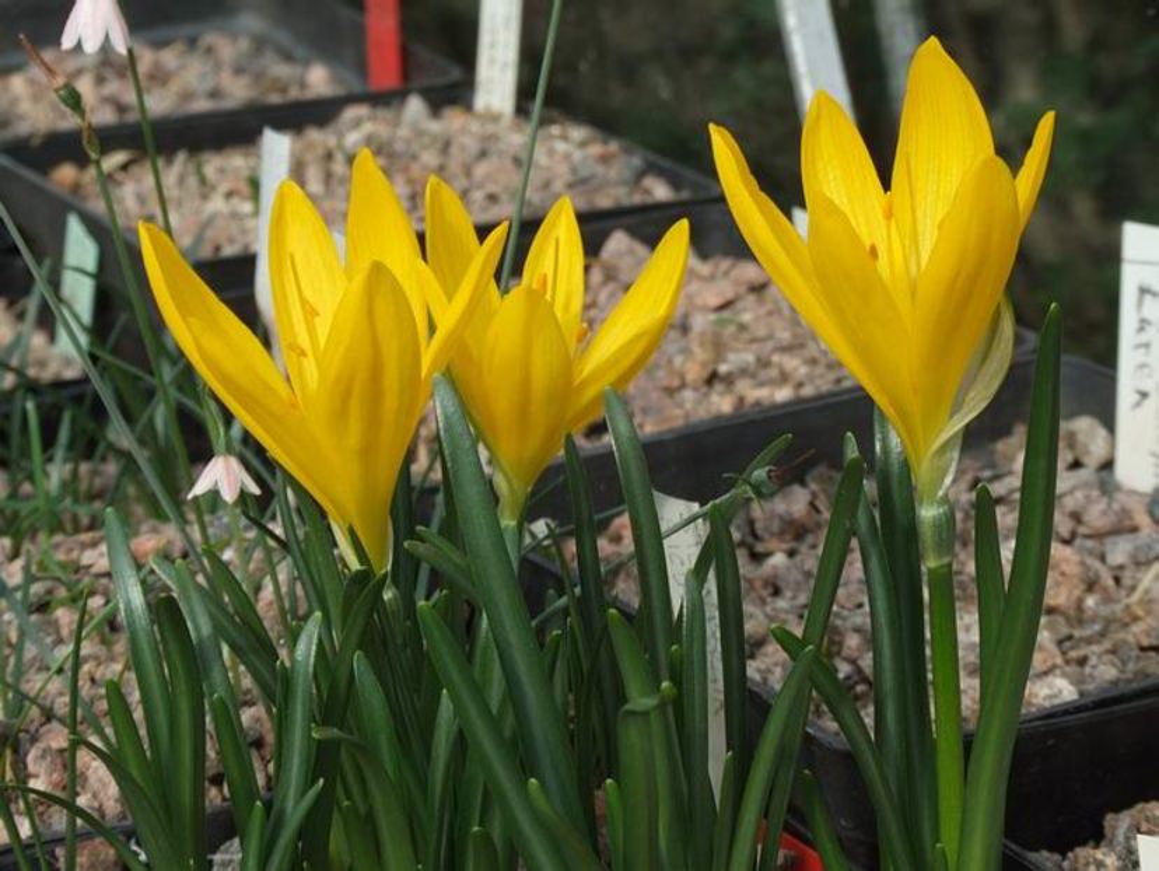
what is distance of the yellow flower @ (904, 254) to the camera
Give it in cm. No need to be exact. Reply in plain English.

The yellow flower @ (904, 254) is at a depth of 41 centimetres.

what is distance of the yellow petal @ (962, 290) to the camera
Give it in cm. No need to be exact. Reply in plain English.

The yellow petal @ (962, 290) is at a depth of 39 centimetres.

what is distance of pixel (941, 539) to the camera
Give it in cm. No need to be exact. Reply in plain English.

Pixel (941, 539) is at a depth of 41 centimetres.

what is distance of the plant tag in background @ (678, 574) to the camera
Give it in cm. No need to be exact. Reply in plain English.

The plant tag in background @ (678, 574) is at a depth of 48 centimetres.

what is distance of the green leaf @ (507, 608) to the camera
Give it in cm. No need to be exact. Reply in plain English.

The green leaf @ (507, 608) is at a depth of 42 centimetres.

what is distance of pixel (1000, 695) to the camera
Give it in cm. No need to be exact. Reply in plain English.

Pixel (1000, 695) is at a depth of 42 centimetres.

